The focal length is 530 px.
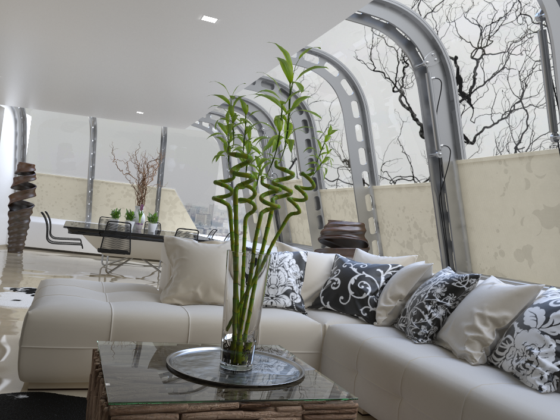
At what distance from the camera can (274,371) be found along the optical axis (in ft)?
7.76

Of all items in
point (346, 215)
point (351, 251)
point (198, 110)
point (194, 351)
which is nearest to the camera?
point (194, 351)

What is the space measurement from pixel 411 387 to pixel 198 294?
1607 mm

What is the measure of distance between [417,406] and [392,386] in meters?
0.23

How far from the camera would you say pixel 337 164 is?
7.54 m

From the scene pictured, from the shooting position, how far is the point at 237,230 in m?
2.33

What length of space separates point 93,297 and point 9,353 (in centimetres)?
75

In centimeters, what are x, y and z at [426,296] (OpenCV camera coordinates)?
(89, 53, 321)

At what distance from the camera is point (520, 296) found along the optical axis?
2.73 m

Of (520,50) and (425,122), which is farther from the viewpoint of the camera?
(425,122)

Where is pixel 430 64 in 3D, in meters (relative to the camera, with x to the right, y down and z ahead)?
(1.44, -1.39, 5.04)

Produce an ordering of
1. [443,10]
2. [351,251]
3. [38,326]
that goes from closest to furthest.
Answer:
[38,326]
[443,10]
[351,251]

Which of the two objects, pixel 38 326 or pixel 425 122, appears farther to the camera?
pixel 425 122

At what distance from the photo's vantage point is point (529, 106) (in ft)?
14.2

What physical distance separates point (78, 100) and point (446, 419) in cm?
860

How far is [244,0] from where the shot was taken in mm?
4352

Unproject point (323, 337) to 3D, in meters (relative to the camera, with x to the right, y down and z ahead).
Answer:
(0.30, 0.86, 3.59)

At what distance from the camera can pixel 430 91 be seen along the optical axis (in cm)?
499

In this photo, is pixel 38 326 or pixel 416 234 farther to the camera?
pixel 416 234

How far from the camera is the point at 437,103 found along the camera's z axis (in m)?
5.07

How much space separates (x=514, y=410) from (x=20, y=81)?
841 centimetres

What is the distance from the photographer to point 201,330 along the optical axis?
327 cm

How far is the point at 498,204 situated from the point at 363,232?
1.48 m
